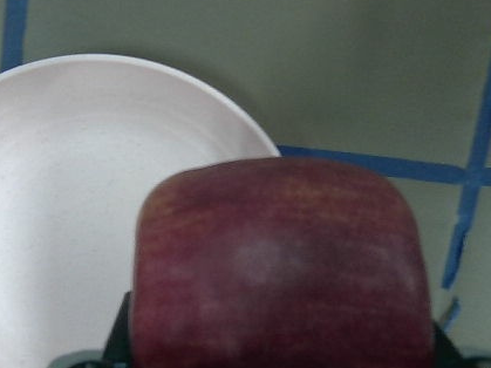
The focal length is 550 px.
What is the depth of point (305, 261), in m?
0.124
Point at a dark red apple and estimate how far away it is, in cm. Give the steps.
Location: (282, 326)
Edge pixels: (131, 313), (429, 313)
Apparent size = 429 - 131 = 298 px
Actual size ≈ 7.0 cm
Depth = focal length · actual size / apparent size = 550 · 7.0 / 298 = 12.9 cm
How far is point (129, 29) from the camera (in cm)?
25.9
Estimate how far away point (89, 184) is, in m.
0.265
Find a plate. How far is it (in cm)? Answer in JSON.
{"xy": [12, 205], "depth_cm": 26.4}
